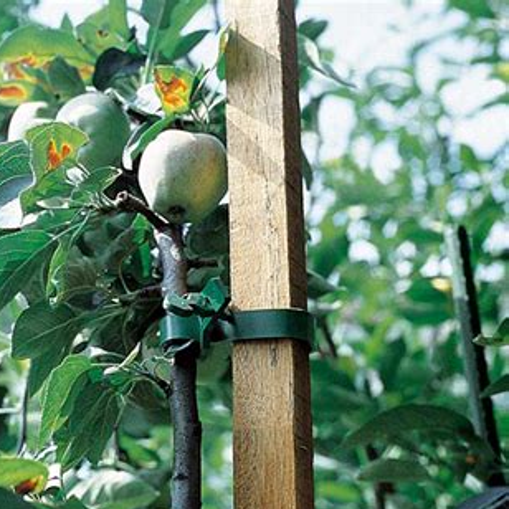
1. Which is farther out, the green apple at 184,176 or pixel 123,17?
Pixel 123,17 is more distant.
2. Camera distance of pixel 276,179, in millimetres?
Approximately 1124mm.
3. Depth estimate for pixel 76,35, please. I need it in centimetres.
It's roughly 138.3cm from the lens.
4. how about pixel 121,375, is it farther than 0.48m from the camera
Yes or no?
Yes
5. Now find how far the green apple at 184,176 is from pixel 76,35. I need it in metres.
Around 0.293m, point to point.
